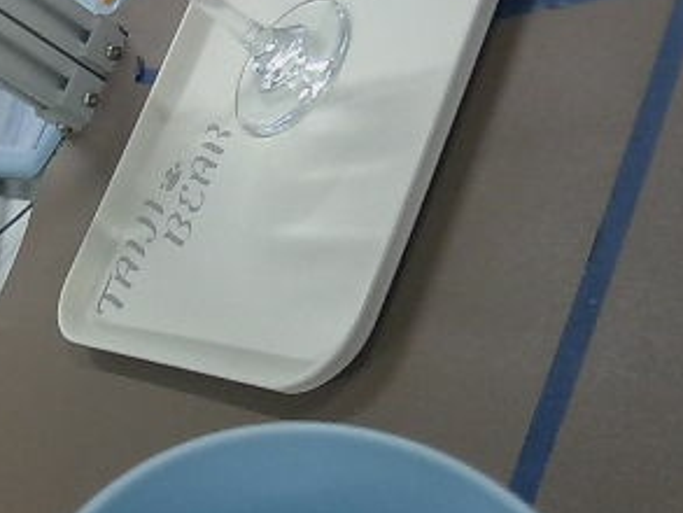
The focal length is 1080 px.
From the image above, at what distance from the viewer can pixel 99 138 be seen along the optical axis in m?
0.604

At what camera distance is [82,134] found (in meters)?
0.620

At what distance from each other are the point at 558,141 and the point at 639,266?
6.2 cm

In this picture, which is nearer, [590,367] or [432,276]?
[590,367]

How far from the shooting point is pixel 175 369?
0.453 metres

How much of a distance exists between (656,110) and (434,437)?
0.391ft

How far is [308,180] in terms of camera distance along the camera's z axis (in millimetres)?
446

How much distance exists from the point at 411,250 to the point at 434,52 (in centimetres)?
8.6

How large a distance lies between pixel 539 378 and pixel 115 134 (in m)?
0.340

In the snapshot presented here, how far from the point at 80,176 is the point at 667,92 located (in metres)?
0.357

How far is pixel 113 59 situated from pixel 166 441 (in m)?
0.277

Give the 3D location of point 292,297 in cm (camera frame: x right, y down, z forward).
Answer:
(-1.9, 1.6, 41.7)

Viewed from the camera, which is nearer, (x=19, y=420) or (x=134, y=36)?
(x=19, y=420)

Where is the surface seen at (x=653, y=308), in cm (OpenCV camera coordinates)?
(8.5, 1.5, 30.7)

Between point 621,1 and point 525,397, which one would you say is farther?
point 621,1

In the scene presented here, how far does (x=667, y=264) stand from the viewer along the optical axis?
0.311 meters

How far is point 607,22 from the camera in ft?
1.217

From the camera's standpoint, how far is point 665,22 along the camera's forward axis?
0.354 meters

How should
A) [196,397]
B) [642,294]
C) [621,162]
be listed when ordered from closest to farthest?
[642,294], [621,162], [196,397]

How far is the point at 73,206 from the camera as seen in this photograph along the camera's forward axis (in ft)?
1.933

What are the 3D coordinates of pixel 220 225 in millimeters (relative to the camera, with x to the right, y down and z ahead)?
(-54, -14, 477)

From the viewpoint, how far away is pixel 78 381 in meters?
0.505

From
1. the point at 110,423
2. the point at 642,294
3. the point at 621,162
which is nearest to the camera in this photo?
the point at 642,294
